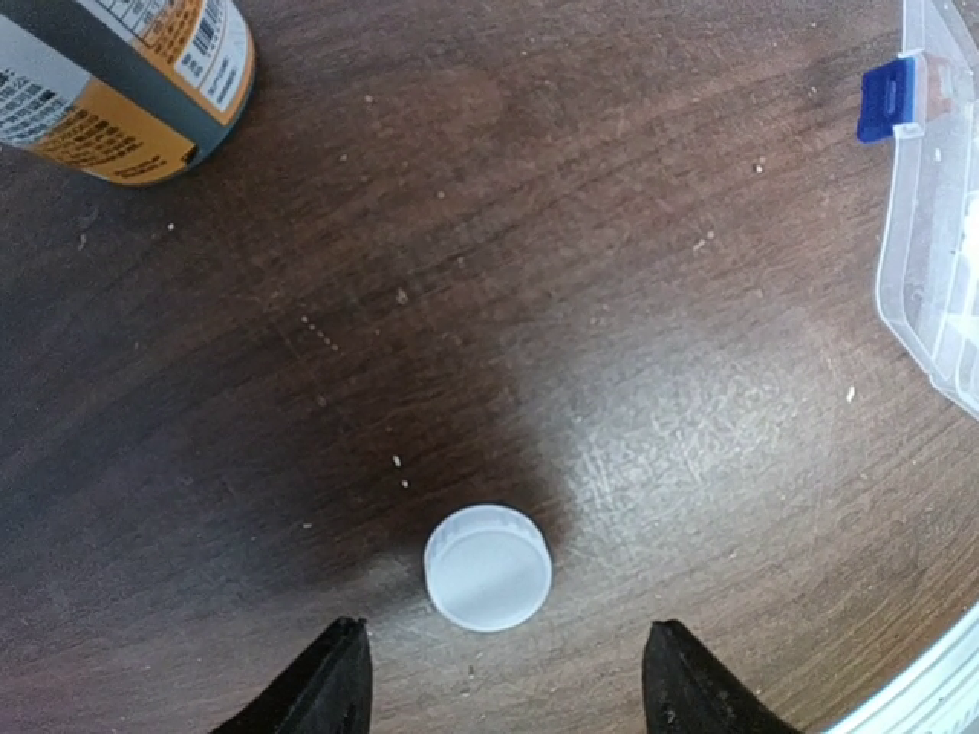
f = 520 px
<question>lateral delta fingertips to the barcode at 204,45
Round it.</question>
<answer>0.06 m to the left</answer>
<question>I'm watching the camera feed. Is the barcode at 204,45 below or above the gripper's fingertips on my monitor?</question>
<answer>above</answer>
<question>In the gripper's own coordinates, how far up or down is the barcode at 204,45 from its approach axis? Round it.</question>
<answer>0.11 m up</answer>
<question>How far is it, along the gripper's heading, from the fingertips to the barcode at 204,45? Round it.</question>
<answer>about 0.03 m</answer>
